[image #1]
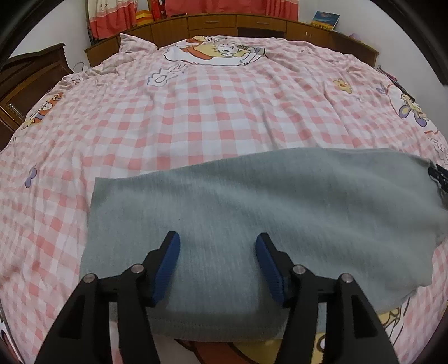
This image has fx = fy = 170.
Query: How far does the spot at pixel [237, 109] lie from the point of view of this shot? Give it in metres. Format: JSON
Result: {"result_m": 0.210}
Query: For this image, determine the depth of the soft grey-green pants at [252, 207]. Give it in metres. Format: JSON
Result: {"result_m": 0.134}
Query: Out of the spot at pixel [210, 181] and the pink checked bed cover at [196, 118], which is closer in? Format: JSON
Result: {"result": "spot at pixel [210, 181]"}
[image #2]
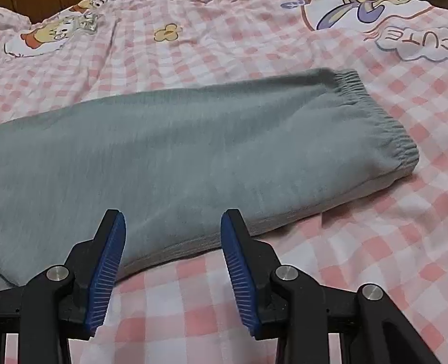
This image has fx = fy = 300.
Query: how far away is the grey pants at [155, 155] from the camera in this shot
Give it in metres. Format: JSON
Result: {"result_m": 0.223}
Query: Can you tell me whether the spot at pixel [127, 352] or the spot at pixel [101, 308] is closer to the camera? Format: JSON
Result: {"result": "spot at pixel [101, 308]"}
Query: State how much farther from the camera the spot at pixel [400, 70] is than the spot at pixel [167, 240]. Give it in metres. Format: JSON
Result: {"result_m": 0.100}
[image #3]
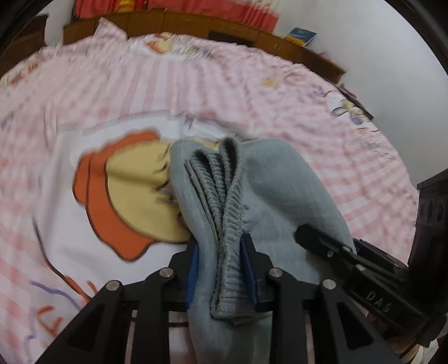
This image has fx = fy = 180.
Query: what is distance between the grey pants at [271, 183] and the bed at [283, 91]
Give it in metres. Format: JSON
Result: {"result_m": 0.443}
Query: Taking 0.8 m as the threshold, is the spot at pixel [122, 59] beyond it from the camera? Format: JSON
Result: {"result": false}
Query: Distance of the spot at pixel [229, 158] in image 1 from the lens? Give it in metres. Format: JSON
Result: {"result_m": 0.160}
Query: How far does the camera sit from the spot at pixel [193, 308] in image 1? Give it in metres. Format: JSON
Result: {"result_m": 0.098}
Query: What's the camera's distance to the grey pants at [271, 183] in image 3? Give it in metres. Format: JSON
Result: {"result_m": 0.142}
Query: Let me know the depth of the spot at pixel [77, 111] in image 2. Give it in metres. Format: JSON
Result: {"result_m": 0.269}
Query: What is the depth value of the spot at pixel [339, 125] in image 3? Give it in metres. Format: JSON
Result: {"result_m": 0.424}
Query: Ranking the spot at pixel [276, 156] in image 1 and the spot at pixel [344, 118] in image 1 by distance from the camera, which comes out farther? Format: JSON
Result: {"result": "spot at pixel [344, 118] in image 1"}
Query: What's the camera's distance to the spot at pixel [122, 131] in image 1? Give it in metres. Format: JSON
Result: {"result_m": 0.203}
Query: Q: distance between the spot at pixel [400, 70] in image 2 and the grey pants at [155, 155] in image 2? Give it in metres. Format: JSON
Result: {"result_m": 0.271}
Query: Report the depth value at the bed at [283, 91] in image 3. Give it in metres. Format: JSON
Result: {"result_m": 0.461}
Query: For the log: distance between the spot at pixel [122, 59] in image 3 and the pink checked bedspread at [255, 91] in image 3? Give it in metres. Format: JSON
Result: {"result_m": 0.368}
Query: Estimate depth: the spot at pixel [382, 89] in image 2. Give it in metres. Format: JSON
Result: {"result_m": 0.265}
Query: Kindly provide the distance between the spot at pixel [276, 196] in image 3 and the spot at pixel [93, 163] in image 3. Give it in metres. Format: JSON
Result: {"result_m": 0.188}
